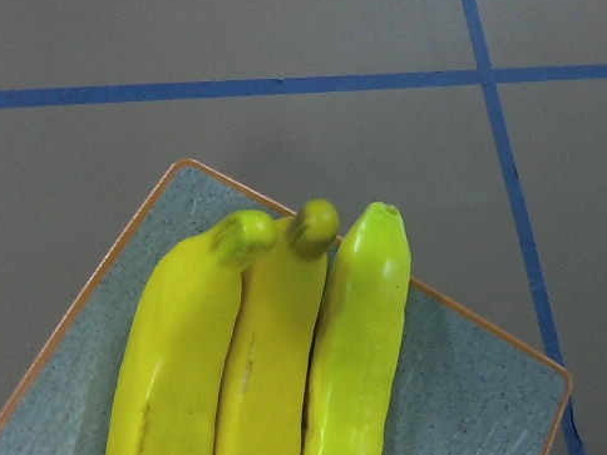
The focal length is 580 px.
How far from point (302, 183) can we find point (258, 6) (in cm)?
11.4

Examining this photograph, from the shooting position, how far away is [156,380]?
0.696ft

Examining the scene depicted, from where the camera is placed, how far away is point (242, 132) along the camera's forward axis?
33.7cm

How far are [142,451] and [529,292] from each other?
0.238m

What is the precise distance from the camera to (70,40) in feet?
1.097

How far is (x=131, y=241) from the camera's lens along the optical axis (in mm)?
250

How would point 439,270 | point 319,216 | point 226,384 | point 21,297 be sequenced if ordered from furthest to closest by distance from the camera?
1. point 439,270
2. point 21,297
3. point 226,384
4. point 319,216

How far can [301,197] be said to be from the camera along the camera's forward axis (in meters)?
0.333

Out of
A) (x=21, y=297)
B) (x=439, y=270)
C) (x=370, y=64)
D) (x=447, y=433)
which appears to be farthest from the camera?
(x=370, y=64)

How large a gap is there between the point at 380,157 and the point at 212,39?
120 mm

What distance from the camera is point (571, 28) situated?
39.7 centimetres

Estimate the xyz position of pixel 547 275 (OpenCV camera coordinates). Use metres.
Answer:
(0.148, 0.029, 0.346)

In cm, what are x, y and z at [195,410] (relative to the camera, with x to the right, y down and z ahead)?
(-4.0, 6.8, 21.4)

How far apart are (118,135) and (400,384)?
20.0 cm

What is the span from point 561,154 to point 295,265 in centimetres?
23.4

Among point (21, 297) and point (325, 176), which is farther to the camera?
point (325, 176)

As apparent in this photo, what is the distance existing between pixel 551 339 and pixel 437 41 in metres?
0.198

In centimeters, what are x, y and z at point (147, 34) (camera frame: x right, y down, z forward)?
(-8.9, -11.1, 34.3)

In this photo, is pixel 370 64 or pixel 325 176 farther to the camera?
pixel 370 64

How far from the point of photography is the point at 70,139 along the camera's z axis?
1.049ft

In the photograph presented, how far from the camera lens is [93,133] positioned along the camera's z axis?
323 mm

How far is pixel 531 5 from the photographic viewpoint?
39.6cm

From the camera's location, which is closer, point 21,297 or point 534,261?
point 21,297
